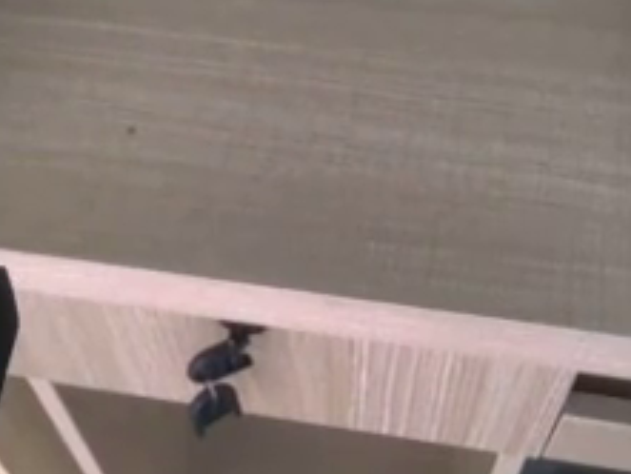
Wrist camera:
Work out how far the point at <266, 464> is from the camera's viewpoint.
[A] 880mm
[B] 246mm
[C] 465mm
[D] 1665mm
-> [A] 880mm
distance camera the point at <384, 349>
[A] 183mm
[B] 1703mm
[C] 809mm
[D] 385mm
-> [D] 385mm
how far away is the small black handle near <221, 369> from the camera in this shot
[A] 200mm
[B] 738mm
[C] 104mm
[D] 384mm
-> [D] 384mm
How far away from the viewer does the point at <501, 204> sit?
[A] 365mm
[B] 614mm
[C] 217mm
-> [A] 365mm
What is the depth value of the point at <506, 421>?
[A] 843mm
[B] 596mm
[C] 421mm
-> [C] 421mm
Give the depth of the point at <155, 315> relative to the camera.
[A] 1518mm
[B] 614mm
[C] 965mm
[D] 390mm
-> [D] 390mm
